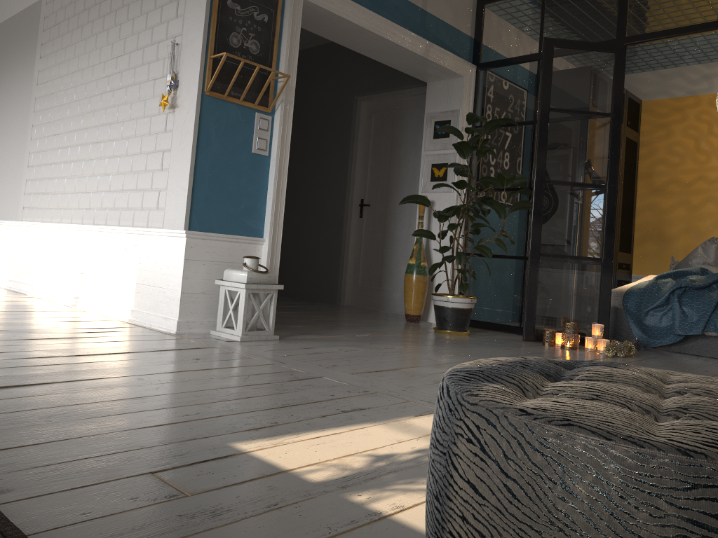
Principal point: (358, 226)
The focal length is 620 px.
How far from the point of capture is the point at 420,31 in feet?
16.8

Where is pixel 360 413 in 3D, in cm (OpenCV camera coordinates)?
(1, 62, 207)

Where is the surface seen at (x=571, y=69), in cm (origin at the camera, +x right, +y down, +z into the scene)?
(162, -120, 473)

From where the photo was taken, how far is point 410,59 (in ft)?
17.1

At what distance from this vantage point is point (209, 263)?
3.70 m

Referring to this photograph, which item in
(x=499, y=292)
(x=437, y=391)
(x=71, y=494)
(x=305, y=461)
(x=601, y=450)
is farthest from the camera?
(x=499, y=292)

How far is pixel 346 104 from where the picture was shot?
694cm

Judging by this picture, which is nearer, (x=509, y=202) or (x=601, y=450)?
(x=601, y=450)

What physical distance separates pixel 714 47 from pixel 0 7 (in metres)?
7.38

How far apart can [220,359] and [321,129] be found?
183 inches

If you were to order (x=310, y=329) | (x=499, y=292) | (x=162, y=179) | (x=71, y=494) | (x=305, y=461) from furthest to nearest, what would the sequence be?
(x=499, y=292) → (x=310, y=329) → (x=162, y=179) → (x=305, y=461) → (x=71, y=494)

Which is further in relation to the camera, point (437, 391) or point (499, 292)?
point (499, 292)

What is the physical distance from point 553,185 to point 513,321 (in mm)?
1226

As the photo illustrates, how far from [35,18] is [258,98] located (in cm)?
315

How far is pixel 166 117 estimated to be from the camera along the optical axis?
383 cm

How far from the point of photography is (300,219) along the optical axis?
23.9 feet

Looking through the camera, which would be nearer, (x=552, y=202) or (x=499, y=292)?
(x=552, y=202)

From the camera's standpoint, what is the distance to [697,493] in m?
0.66

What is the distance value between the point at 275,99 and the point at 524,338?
2.49 metres

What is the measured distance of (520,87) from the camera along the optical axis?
17.6ft

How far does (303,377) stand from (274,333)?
137 centimetres

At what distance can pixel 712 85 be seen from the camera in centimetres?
676

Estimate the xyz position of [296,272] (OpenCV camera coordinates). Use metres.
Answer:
(-0.72, 0.53, 7.23)
